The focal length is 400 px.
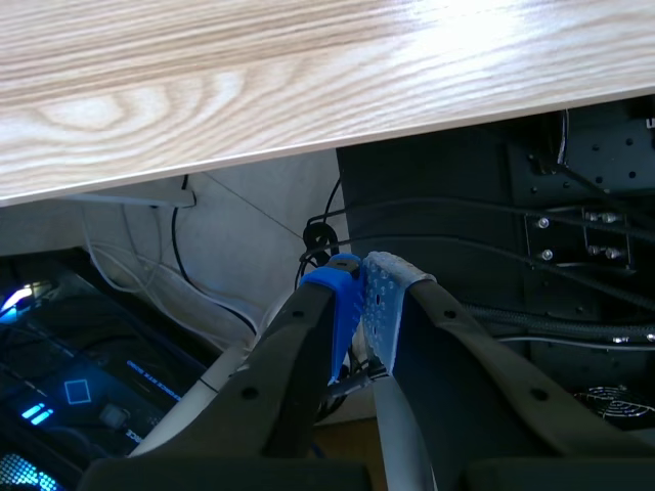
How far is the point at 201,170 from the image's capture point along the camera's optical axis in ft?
0.583

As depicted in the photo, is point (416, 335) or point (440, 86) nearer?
point (416, 335)

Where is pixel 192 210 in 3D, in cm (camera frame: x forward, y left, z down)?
(91.7, 31.4, -9.9)

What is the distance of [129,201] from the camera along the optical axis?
2.076 ft

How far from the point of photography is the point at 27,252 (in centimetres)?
94.7

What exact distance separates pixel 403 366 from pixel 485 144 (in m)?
0.343

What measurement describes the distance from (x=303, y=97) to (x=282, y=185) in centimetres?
75.0

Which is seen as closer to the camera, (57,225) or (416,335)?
(416,335)

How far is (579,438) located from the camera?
2.22 inches

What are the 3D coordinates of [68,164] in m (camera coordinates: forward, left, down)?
(0.169, 0.111, -0.038)

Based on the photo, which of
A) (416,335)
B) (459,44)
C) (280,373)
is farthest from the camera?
(459,44)

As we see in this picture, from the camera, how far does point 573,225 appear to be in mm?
371

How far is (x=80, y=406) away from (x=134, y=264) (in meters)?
0.336

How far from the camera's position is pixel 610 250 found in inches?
13.29

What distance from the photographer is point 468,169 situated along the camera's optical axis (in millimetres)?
392

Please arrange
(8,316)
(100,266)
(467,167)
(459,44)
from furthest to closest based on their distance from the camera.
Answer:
(100,266)
(8,316)
(467,167)
(459,44)

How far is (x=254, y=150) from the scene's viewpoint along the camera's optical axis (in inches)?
6.51

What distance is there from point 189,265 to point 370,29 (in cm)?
85.3

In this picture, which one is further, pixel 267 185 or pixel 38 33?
pixel 267 185

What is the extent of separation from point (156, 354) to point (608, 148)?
2.768 feet

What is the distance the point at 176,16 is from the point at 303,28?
0.052m

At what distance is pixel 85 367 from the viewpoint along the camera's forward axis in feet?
2.343

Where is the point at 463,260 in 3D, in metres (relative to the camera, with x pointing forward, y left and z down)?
(0.402, -0.132, 0.007)
